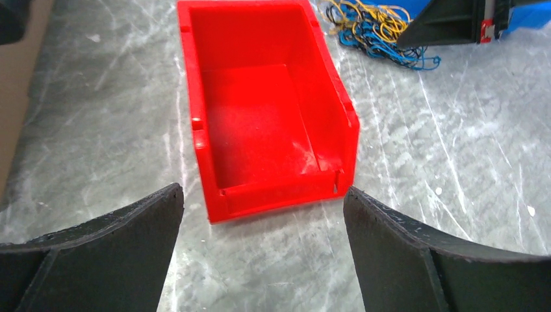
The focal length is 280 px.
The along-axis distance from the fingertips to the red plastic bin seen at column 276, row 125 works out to 5.0 inches.
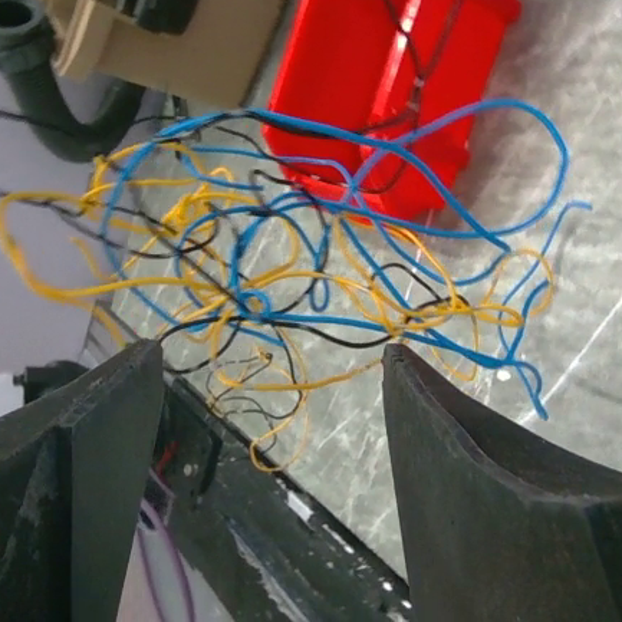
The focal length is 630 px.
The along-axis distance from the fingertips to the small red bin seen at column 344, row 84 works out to 11.9 inches.
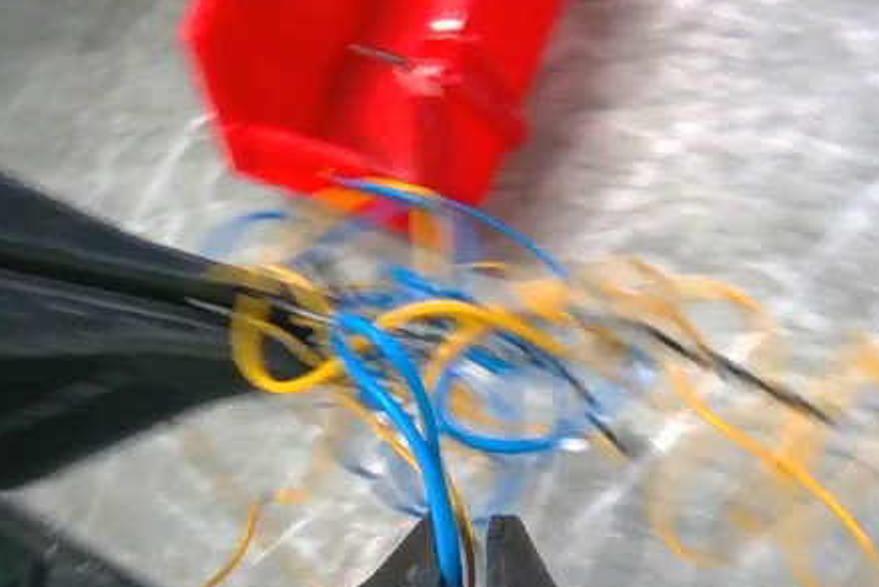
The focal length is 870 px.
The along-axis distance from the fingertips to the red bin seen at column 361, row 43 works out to 12.2 inches.
